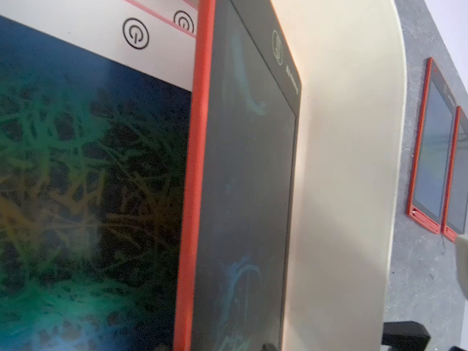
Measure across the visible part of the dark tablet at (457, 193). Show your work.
Physical span ≈ 22.8 cm
Endpoints: (452, 240), (466, 116)
Span in the image = √((466 - 452)² + (240 - 116)²) = 125 px
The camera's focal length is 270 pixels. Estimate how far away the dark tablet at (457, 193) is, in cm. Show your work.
Distance from the camera = focal length · physical span / span in the image = 270 · 22.8 / 125 = 49.2 cm
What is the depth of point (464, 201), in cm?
54.7
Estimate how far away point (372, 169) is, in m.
0.169
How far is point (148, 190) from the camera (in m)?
0.132
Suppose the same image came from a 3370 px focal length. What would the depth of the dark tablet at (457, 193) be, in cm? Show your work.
Distance from the camera = focal length · physical span / span in the image = 3370 · 22.8 / 125 = 614.7 cm
